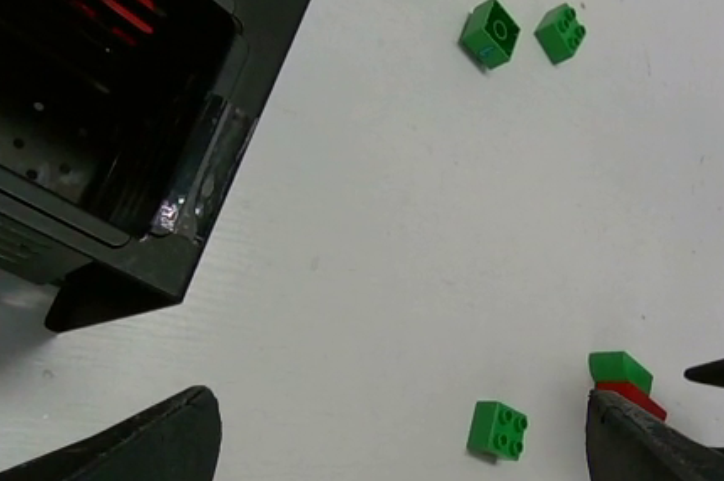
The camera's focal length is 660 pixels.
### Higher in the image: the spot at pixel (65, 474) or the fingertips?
The fingertips.

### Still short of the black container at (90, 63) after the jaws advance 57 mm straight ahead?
Yes.

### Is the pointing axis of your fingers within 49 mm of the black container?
No.

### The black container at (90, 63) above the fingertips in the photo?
Yes.

